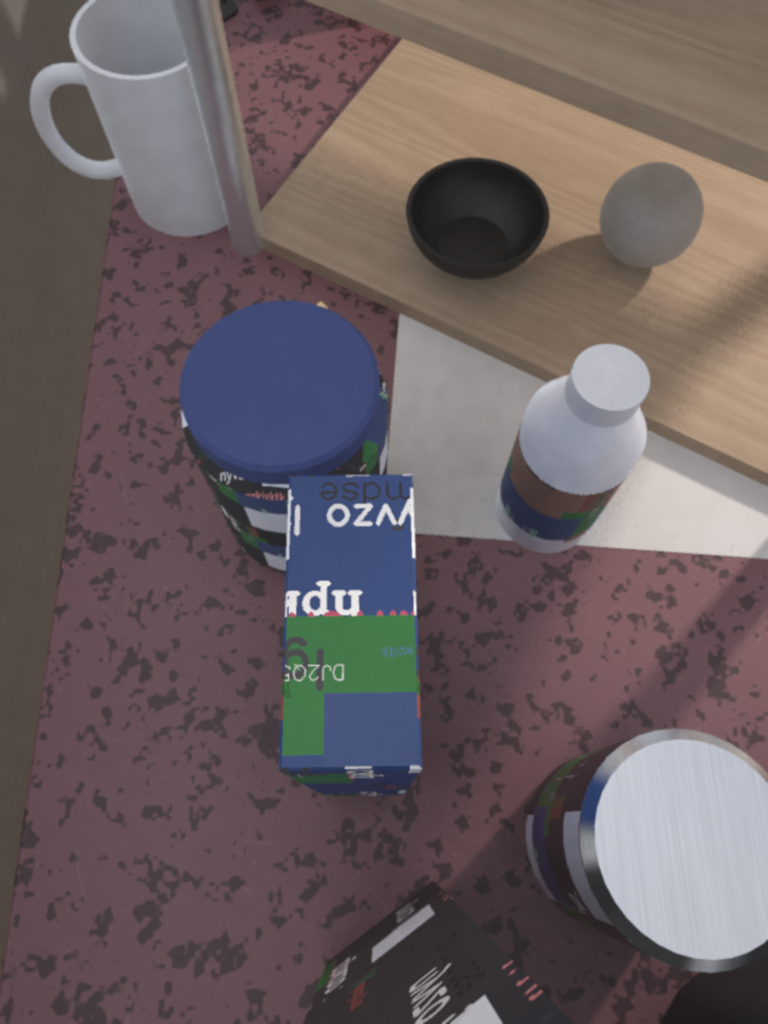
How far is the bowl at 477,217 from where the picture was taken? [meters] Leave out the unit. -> 0.471
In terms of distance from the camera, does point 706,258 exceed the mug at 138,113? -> Yes
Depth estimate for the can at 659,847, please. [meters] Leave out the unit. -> 0.249
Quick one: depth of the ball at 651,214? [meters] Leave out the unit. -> 0.415
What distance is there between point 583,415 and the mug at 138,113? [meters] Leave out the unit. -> 0.288
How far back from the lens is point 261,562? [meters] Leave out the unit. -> 0.390
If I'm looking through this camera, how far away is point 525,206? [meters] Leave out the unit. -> 0.457
